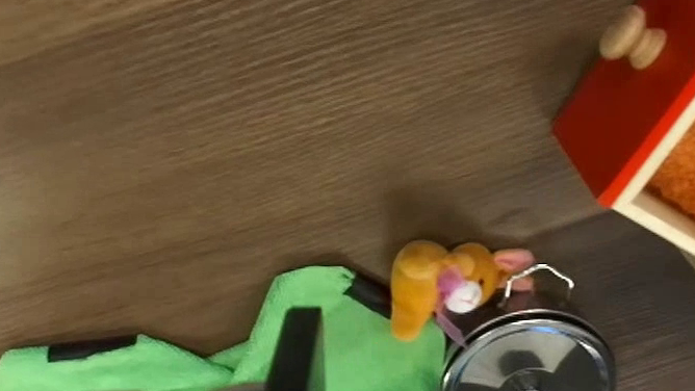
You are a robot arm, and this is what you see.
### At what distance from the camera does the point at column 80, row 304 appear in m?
0.428

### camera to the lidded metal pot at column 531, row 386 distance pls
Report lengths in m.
0.399

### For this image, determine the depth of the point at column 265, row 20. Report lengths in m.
0.361

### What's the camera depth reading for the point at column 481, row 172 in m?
0.393

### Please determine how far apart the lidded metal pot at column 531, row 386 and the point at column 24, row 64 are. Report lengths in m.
0.297

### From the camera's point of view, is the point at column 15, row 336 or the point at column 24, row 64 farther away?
point at column 15, row 336

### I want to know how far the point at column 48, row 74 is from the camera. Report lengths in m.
0.373

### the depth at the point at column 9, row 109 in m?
0.381

